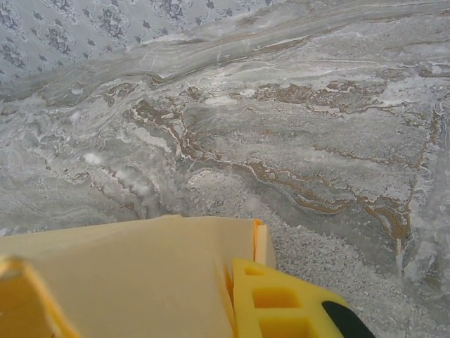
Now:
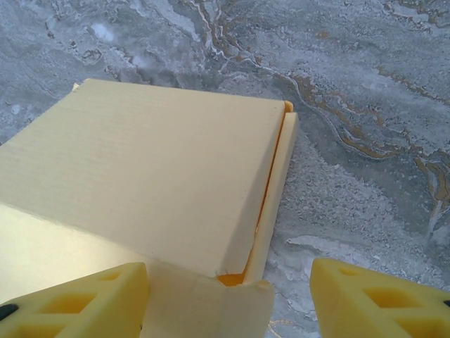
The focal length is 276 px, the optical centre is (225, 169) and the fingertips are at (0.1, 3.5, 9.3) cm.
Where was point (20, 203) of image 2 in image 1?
out of view
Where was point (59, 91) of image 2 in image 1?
[47, 209]
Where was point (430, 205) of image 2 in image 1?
[391, 245]
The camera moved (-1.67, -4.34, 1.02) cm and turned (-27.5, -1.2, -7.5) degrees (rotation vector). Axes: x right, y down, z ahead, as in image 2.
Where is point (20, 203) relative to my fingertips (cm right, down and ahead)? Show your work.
Same point in image 1: out of view, so can't triangulate
Depth ≈ 12.0 cm
Right of the camera ≈ -9.1 cm
Down from the camera ≈ 1.5 cm
From the fingertips = (right, down, depth) - fingertips = (-9.1, 1.5, 12.0) - (0.1, 3.5, 9.3) = (-9.2, -2.0, 2.7) cm
Between the fingers? no
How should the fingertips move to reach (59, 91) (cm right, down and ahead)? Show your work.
Same point in image 1: (47, 209)
Lens distortion: small
Without the rotation = (47, 209) rotated by (27.5, 1.2, 7.5) degrees = (48, 48)
Disparity in y = 48 - 91 = -43 px
Pixels from centre = 48 - 169 = -121 px
Depth = (focal length × move down - pixels from centre × move ahead) / disparity = (276 × (-4.34) - (-121) × 1.02) / (-43) = (-1197.84 - (-123.42)) / (-43) = -1074.42 / (-43) = 25.0 cm
Right of the camera ≈ -15.3 cm
Down from the camera ≈ -7.2 cm
From the fingertips = (right, down, depth) - fingertips = (-15.3, -7.2, 25.0) - (0.1, 3.5, 9.3) = (-15.4, -10.7, 15.7) cm
Between the fingers? no
